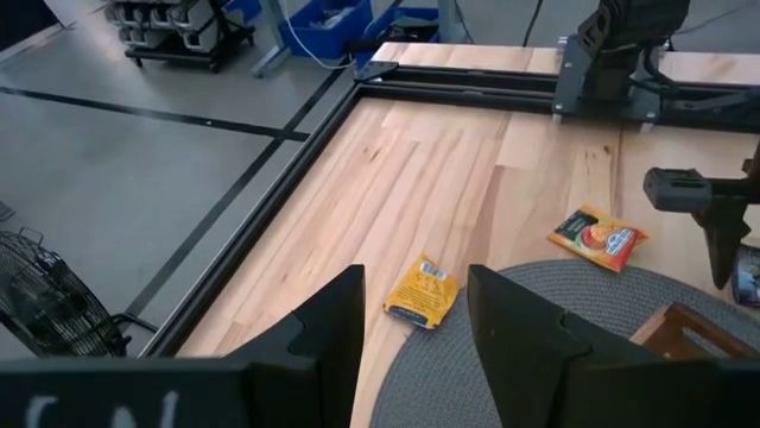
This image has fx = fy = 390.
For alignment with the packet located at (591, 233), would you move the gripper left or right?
My answer: right.
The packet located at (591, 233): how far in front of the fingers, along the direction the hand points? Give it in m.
The packet located at (591, 233): 0.273 m.
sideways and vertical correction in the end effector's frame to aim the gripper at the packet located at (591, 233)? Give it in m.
Shift 0.206 m to the right and 0.096 m down.
